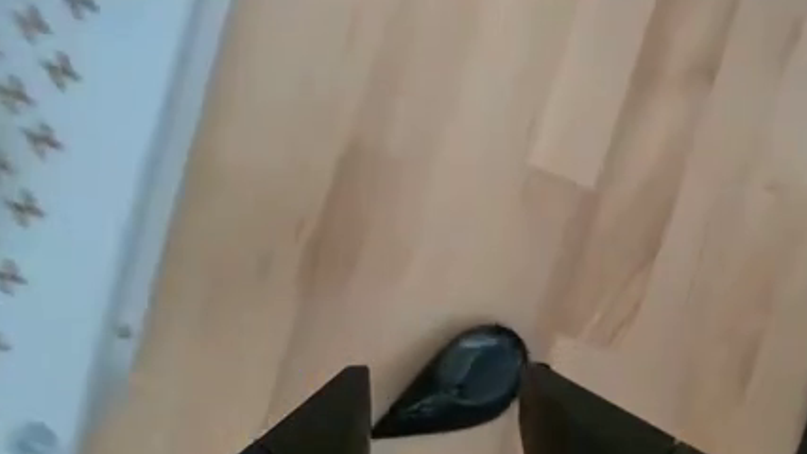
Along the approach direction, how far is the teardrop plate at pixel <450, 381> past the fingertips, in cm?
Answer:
17.2 cm
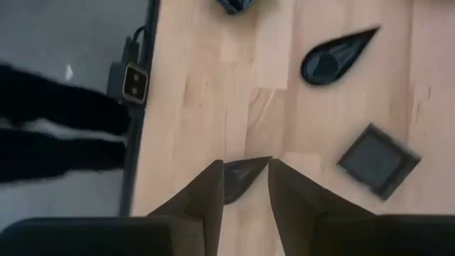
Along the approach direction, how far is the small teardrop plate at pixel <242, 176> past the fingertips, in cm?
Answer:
14.2 cm
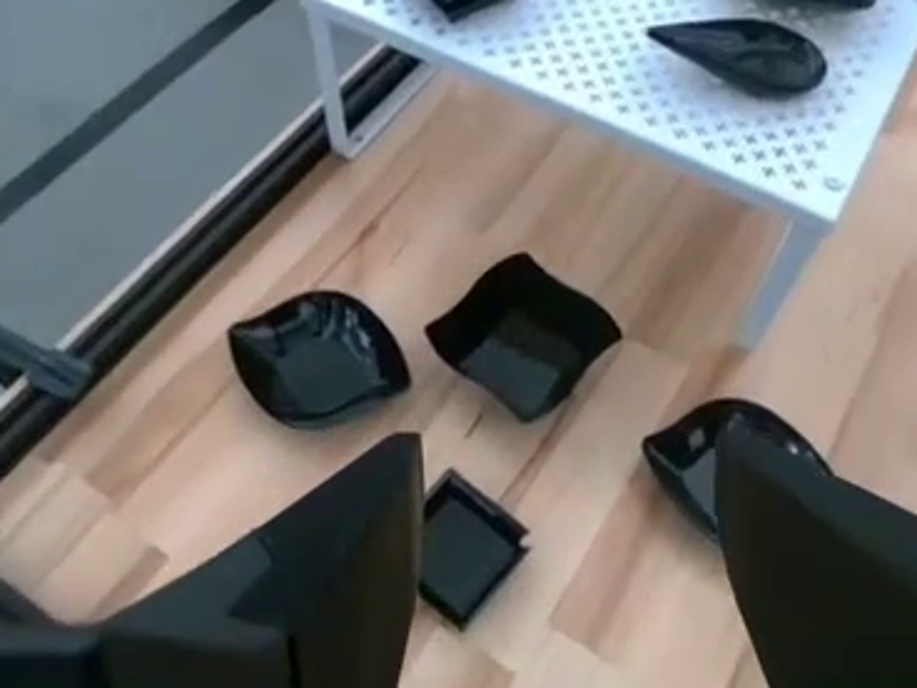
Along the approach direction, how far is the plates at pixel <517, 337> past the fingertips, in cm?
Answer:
35.0 cm
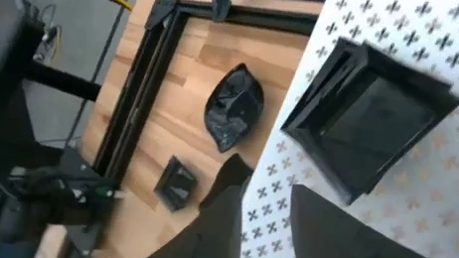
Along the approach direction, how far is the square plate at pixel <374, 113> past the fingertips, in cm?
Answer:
6.0 cm
